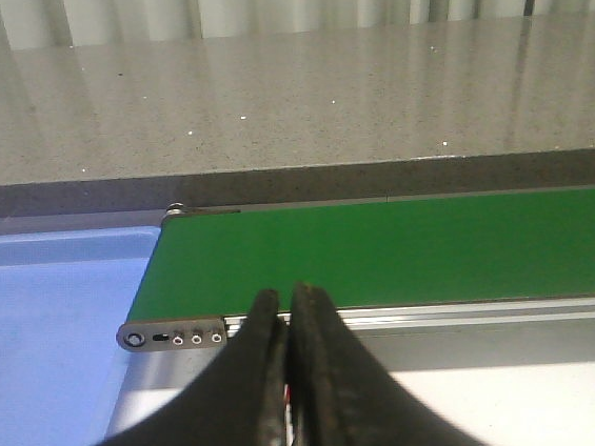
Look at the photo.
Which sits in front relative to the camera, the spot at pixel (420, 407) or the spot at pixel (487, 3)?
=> spot at pixel (420, 407)
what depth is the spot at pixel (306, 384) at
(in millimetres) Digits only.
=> 89
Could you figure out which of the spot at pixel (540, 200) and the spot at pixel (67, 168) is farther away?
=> spot at pixel (67, 168)
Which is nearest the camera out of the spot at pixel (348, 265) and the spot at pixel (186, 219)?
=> spot at pixel (348, 265)
